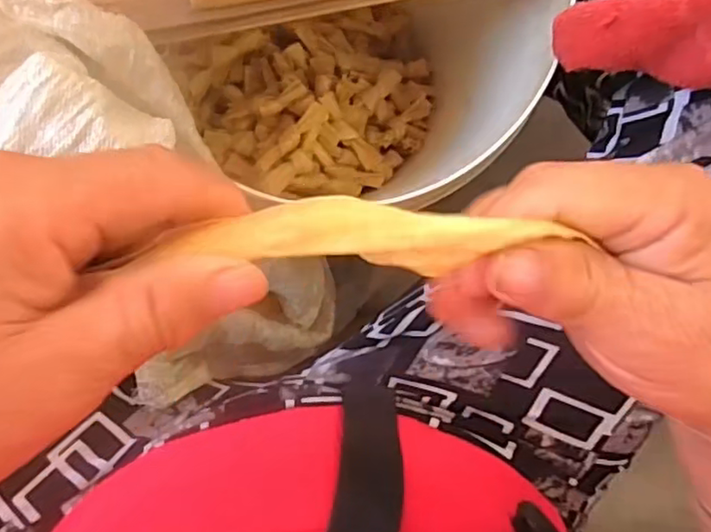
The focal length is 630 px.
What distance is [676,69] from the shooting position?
36.0cm

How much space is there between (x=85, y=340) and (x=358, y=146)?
431 millimetres

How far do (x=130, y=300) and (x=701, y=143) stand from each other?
32.5 centimetres

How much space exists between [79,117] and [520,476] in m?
0.308

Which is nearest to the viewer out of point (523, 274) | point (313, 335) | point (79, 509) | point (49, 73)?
point (523, 274)

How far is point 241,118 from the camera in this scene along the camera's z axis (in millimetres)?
559

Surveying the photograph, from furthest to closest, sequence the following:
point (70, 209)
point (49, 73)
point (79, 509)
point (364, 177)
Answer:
point (364, 177)
point (79, 509)
point (49, 73)
point (70, 209)

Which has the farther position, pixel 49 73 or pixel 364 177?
pixel 364 177

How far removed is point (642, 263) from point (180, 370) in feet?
1.023

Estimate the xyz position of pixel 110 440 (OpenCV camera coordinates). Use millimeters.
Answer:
(-153, 108, 375)

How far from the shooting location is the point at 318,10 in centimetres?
37.0

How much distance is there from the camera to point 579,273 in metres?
0.189

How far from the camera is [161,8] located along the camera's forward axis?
342 millimetres

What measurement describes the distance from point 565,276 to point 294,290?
255mm

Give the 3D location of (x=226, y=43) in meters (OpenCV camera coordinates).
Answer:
(-0.121, -0.207, 0.565)

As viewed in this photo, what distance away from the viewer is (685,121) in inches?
14.58

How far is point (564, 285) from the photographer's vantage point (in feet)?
0.618

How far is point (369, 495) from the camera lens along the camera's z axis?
0.943ft

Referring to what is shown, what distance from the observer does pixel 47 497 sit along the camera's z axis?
1.137 feet

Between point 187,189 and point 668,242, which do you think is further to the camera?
point 668,242

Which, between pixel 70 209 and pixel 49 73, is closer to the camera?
pixel 70 209

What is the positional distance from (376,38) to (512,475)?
0.435m

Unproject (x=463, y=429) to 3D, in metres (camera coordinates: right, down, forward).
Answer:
(0.061, 0.096, 0.382)
